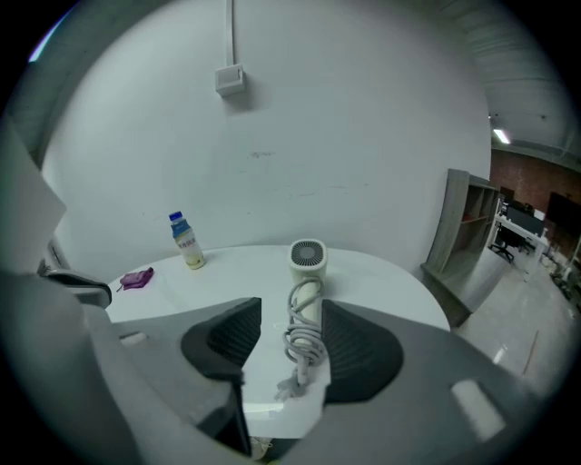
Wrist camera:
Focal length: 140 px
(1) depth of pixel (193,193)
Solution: about 0.441 metres
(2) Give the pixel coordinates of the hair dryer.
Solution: (308,259)
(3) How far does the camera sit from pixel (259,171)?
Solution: about 0.437 metres
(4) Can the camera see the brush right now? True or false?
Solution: false
